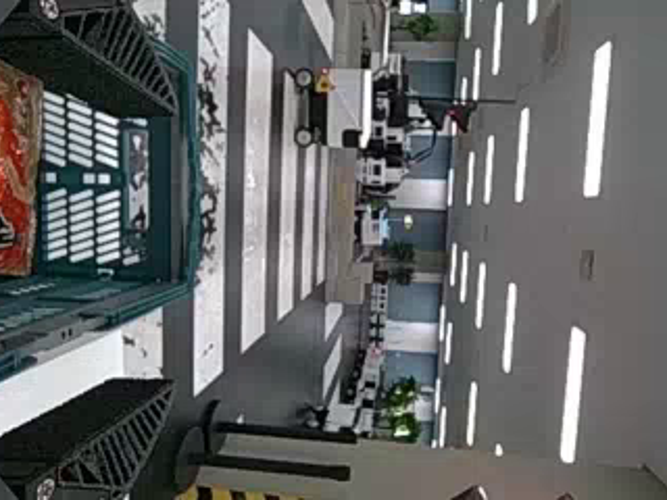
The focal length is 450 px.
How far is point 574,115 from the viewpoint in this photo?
14.208ft

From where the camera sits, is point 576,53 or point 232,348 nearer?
point 232,348

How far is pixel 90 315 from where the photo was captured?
293 millimetres

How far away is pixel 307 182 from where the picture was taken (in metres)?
5.070

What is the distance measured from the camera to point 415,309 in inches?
567.52

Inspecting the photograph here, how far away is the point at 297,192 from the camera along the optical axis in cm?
465.3

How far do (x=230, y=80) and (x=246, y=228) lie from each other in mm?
991

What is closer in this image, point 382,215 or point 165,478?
point 165,478

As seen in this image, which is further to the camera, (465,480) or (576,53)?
(576,53)

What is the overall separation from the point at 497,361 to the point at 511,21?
5.443m

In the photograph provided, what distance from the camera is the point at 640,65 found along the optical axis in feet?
10.220

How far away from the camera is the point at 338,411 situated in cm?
620.9

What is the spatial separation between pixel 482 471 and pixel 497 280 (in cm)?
494.7

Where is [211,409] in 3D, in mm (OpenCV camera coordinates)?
(-740, 971, 2768)

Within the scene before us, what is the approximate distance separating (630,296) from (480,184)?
251.55 inches

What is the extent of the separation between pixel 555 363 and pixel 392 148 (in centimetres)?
607.1

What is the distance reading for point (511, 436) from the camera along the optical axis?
5870 millimetres

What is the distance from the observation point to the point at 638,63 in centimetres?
313.8

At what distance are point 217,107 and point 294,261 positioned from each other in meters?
2.292

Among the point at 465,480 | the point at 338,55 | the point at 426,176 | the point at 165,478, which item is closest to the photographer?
the point at 165,478

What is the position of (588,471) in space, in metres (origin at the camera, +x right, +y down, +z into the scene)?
(1.574, 1.371, 2.724)

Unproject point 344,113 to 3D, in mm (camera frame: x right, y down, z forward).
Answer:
(110, -1287, 4248)

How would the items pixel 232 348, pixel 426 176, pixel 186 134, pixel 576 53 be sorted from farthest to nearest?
pixel 426 176
pixel 576 53
pixel 232 348
pixel 186 134
